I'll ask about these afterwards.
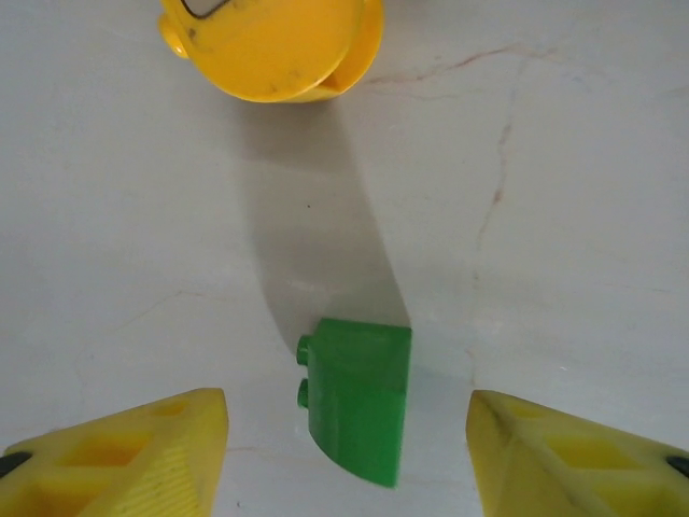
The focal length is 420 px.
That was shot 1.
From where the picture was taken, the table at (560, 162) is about 10.5cm away.
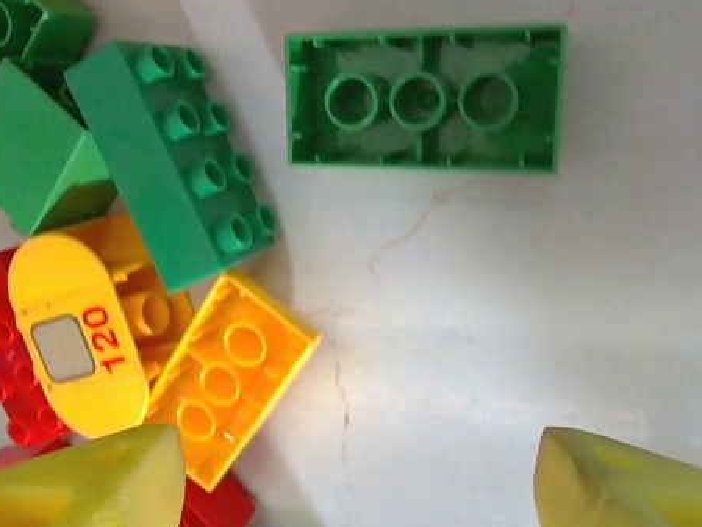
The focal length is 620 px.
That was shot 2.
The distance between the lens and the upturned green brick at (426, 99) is 14.2cm.
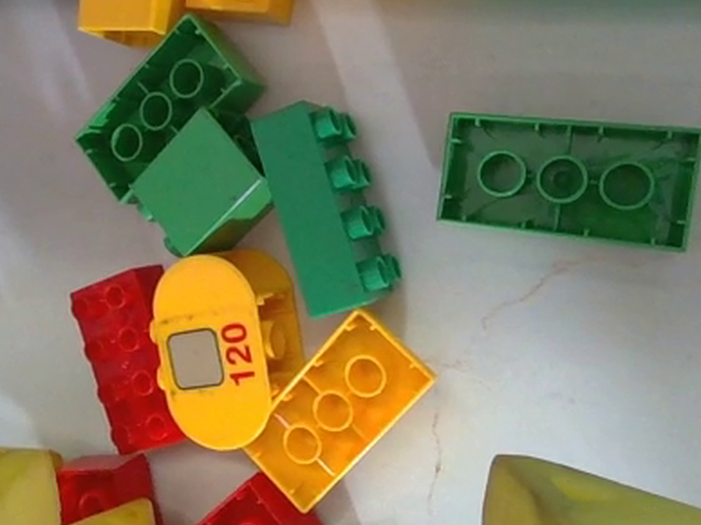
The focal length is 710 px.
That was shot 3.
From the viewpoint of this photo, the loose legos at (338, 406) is 22.7cm away.
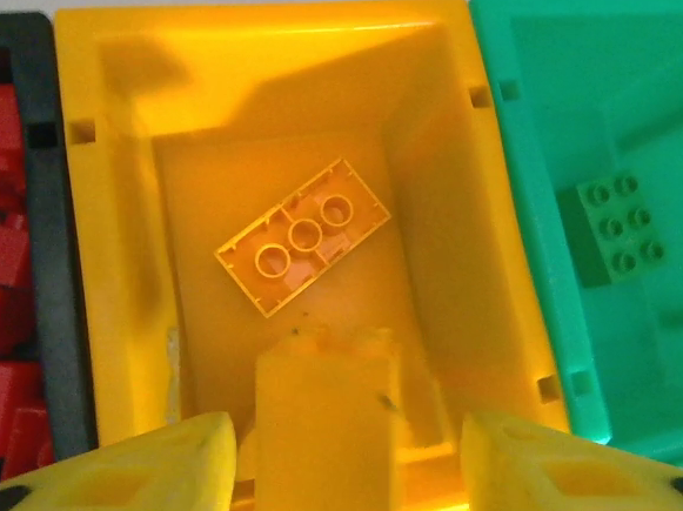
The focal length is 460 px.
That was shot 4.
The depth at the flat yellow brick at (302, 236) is 18.1cm.
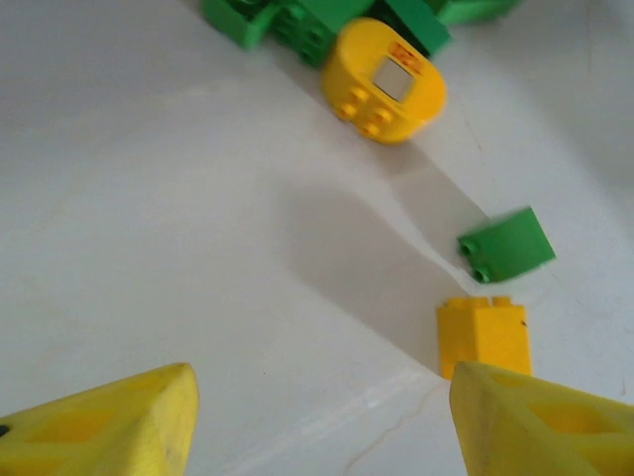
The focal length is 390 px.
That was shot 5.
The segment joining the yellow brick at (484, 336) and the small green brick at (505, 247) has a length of 5.2cm.
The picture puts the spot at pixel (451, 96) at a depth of 24.3cm.
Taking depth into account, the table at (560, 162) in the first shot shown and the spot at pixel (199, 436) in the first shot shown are 10.3cm apart.
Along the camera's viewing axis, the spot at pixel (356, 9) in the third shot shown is 23.4cm out.
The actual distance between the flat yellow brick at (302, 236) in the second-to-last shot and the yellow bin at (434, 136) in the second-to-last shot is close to 6.2cm.
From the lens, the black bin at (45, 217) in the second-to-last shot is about 11.4cm away.
